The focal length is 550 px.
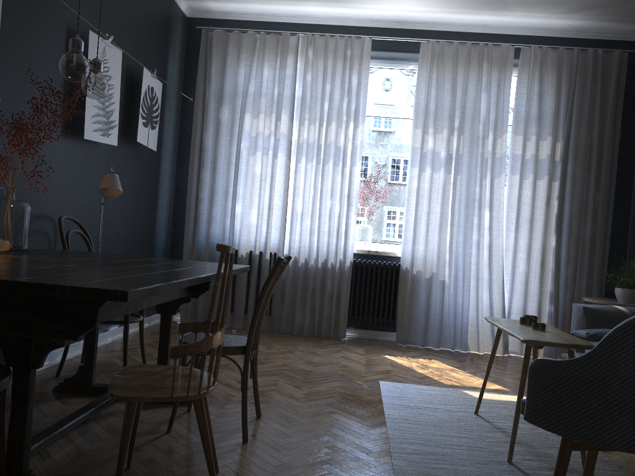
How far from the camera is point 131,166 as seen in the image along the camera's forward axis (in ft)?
14.3

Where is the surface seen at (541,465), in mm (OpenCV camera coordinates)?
(963, 941, 2362)

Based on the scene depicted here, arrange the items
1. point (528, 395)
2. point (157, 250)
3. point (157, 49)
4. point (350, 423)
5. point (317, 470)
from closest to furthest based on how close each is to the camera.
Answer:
point (528, 395)
point (317, 470)
point (350, 423)
point (157, 49)
point (157, 250)

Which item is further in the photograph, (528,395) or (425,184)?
(425,184)

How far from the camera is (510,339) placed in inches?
195

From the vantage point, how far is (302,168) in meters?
5.09

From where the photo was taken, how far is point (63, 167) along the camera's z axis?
132 inches

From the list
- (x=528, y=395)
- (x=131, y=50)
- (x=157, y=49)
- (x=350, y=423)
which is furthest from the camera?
(x=157, y=49)

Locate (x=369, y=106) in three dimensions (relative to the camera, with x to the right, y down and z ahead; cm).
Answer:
(51, -138, 540)

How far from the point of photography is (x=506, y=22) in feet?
16.3

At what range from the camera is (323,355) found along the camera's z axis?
4.28 m

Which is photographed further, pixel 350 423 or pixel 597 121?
pixel 597 121

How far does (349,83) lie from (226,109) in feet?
3.86

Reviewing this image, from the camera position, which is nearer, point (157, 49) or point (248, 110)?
point (157, 49)

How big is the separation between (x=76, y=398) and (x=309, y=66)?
3543mm

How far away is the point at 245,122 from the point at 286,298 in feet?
5.55

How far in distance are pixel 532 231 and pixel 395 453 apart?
10.4 feet

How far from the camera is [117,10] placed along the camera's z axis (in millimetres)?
3890

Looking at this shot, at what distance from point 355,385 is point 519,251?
2.29 m

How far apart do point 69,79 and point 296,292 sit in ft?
10.6

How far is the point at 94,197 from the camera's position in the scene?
12.4ft

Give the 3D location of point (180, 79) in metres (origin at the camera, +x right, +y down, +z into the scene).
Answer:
(-1.32, -1.61, 5.29)

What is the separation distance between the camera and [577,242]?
4.87 meters
